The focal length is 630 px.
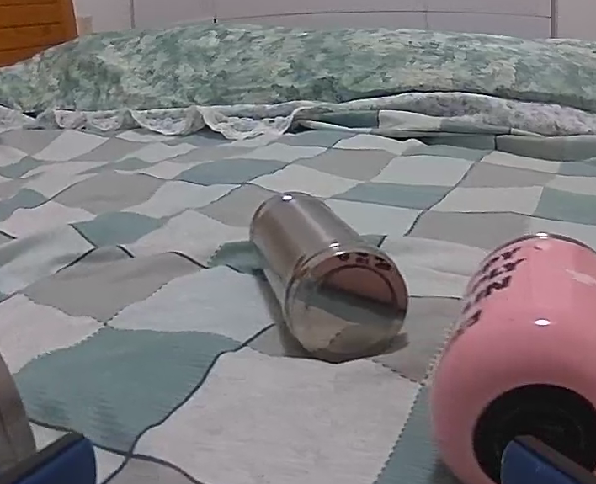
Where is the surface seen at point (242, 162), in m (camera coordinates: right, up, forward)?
(-0.068, 0.097, 0.756)

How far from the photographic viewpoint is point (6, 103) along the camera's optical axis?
1.300 metres

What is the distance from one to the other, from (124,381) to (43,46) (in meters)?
2.068

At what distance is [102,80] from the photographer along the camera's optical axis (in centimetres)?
127.2

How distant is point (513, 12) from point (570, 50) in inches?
43.91

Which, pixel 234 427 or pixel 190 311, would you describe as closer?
pixel 234 427

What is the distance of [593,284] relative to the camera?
0.217m

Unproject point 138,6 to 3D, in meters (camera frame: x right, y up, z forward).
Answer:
(-0.687, 1.031, 2.528)

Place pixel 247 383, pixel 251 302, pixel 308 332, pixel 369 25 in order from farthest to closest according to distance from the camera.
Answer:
pixel 369 25 → pixel 251 302 → pixel 308 332 → pixel 247 383

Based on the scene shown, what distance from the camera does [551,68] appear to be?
87.0 centimetres

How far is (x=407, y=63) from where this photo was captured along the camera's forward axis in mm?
976

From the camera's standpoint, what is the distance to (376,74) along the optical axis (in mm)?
983

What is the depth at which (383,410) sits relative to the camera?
10.49 inches

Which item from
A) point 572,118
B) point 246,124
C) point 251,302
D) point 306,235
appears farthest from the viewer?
point 246,124

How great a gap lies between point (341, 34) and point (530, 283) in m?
0.985

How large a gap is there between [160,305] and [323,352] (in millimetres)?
126

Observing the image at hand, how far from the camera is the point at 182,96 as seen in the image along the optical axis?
3.843 ft

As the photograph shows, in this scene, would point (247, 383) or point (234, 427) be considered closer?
point (234, 427)

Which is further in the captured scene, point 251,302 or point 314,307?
point 251,302

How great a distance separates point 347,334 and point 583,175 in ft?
1.677

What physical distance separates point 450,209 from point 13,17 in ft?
6.137

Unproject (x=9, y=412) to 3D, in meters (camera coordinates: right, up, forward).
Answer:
(-0.097, -0.055, 0.188)

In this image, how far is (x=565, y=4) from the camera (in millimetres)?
1819
